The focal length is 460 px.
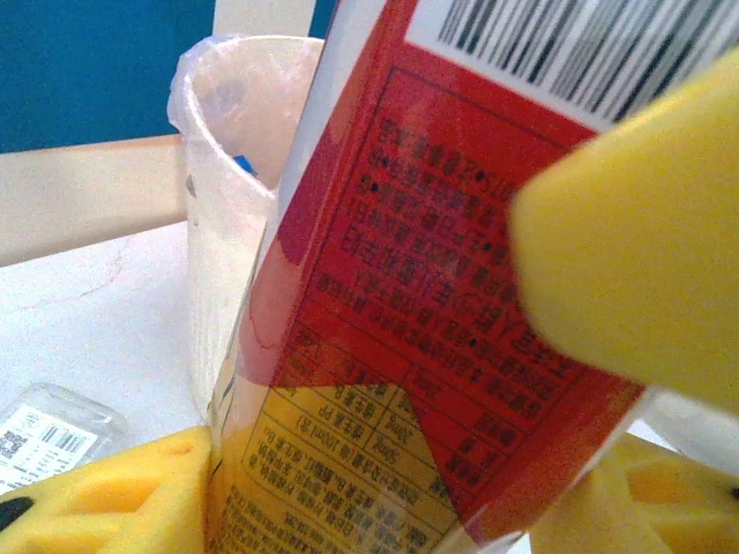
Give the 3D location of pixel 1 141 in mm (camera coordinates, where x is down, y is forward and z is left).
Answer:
(-118, 393, 322)

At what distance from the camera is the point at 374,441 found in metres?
0.062

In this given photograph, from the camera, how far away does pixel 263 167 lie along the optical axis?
1.311 feet

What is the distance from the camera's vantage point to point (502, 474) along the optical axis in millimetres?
60

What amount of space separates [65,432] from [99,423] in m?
0.022

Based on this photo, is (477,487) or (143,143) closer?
(477,487)

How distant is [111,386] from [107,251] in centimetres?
17.7

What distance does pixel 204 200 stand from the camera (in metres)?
0.242

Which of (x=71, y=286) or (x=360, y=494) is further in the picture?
(x=71, y=286)

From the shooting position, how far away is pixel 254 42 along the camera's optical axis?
1.047ft

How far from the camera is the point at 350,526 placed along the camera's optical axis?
6.7 cm

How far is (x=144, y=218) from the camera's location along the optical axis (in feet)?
1.844

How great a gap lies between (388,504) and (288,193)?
0.152 feet

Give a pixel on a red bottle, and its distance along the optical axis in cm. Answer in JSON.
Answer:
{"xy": [404, 231], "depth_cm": 5.5}

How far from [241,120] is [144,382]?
26.3cm

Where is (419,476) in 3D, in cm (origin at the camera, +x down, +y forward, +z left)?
(2.7, 6.2, -0.7)

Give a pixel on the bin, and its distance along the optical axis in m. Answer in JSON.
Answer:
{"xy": [219, 231], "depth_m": 0.242}

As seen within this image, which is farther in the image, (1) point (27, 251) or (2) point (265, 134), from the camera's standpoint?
(1) point (27, 251)

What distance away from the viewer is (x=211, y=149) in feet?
0.712
